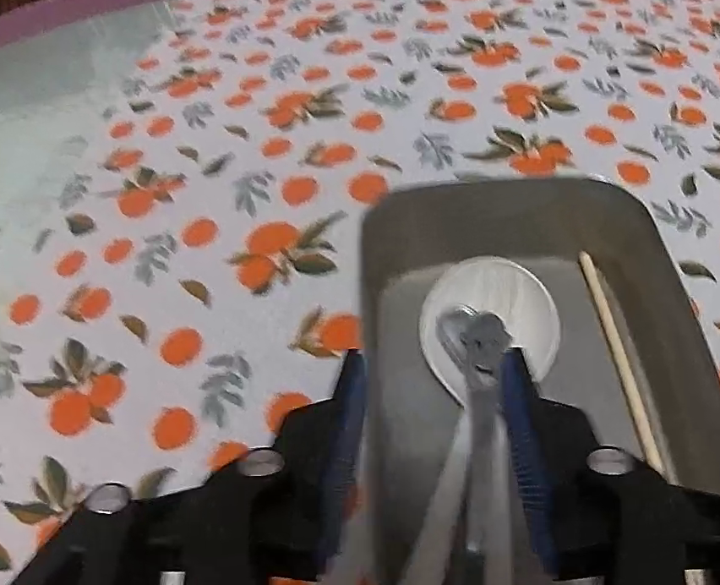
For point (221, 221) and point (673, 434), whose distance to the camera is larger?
point (221, 221)
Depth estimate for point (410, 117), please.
about 0.333m
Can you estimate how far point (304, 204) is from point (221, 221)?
about 0.049m
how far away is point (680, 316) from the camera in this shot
about 0.172m
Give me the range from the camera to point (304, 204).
about 0.292m
